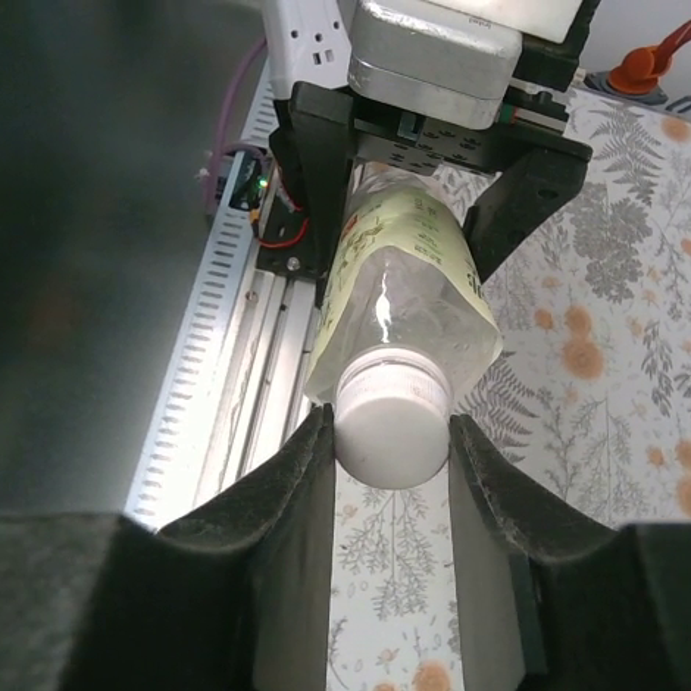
Prompt: Would you say the white cap at <394, 393> is wider than 1.3 centimetres? (yes/no)
Response: yes

Prompt: How must the white cap at <394, 393> translate in the camera frame (left/right, up/down, forward/back) to arrive where the bottle at <407, 338> is? (in cm)
Response: 0.3 right, 1.3 up, 2.7 forward

